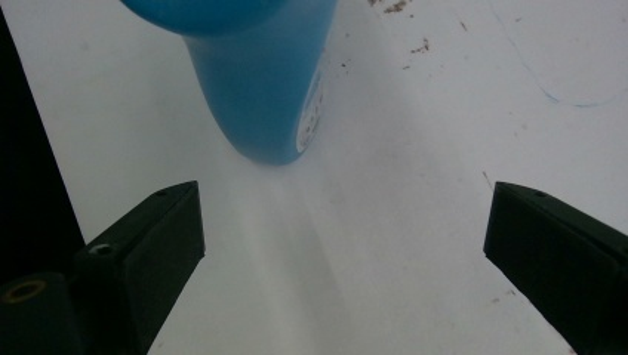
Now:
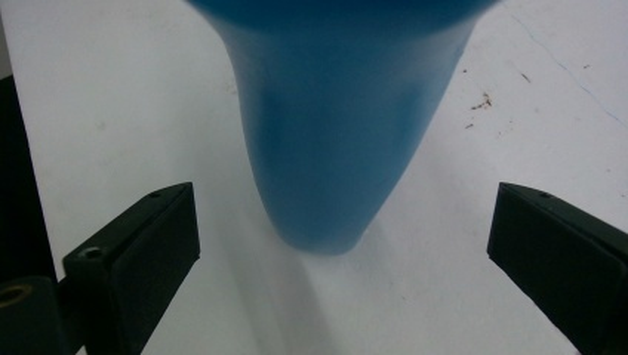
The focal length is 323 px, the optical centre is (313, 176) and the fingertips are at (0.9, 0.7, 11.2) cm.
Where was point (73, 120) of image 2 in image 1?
[59, 40]
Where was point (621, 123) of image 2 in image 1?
[532, 74]
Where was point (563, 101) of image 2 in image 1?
[490, 50]
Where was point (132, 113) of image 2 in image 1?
[112, 36]
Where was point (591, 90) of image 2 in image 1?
[516, 43]
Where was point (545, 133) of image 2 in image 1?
[468, 78]
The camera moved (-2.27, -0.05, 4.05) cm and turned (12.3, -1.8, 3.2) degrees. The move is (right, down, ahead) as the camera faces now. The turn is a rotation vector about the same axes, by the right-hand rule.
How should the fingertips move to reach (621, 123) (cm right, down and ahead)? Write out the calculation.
Same point in image 1: (532, 74)
Lens distortion: small
Without the rotation = (532, 74) rotated by (-12.3, 1.8, -3.2) degrees = (532, 133)
Shift in x = 532 − 621 = -89 px
Pixels from centre = 532 − 313 = 219 px
Depth = (focal length × move right − pixels from centre × move ahead) / shift = (323 × (-2.27) − 219 × 4.05) / (-89) = (-733.21 − 886.95) / (-89) = -1620.16 / (-89) = 18.2 cm
Right of the camera = (x − centre x) × depth / focal length = (621 − 313) × 18.2 / 323 = 17.4 cm
Down from the camera = (y − centre y) × depth / focal length = (123 − 176) × 18.2 / 323 = -3.0 cm
From the fingertips = (right, down, depth) − fingertips = (17.4, -3.0, 18.2) − (0.9, 0.7, 11.2) = (16.5, -3.7, 7.0) cm
Would the fingertips close on that exact spot? no
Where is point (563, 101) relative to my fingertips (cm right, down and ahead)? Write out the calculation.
Same point in image 1: (490, 50)
Lens distortion: small
Without the rotation = (490, 50) rotated by (-12.3, 1.8, -3.2) degrees = (487, 114)
Shift in x = 487 − 563 = -76 px
Pixels from centre = 487 − 313 = 174 px
Depth = (focal length × move right − pixels from centre × move ahead) / shift = (323 × (-2.27) − 174 × 4.05) / (-76) = (-733.21 − 704.7) / (-76) = -1437.91 / (-76) = 18.9 cm
Right of the camera ≈ 14.8 cm
Down from the camera ≈ -4.5 cm
From the fingertips = (right, down, depth) − fingertips = (14.8, -4.5, 18.9) − (0.9, 0.7, 11.2) = (13.9, -5.2, 7.7) cm
Would the fingertips close on that exact spot? no
